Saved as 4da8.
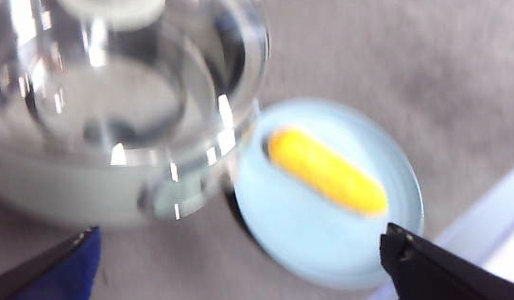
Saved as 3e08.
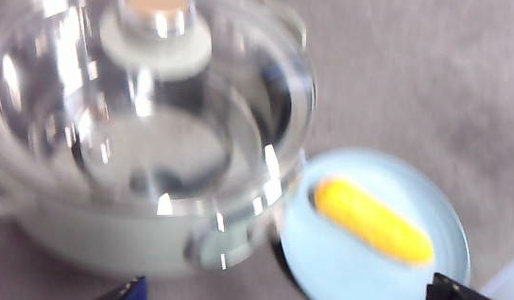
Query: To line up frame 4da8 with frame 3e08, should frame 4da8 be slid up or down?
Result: down
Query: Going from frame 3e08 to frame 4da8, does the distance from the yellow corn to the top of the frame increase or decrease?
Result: decrease
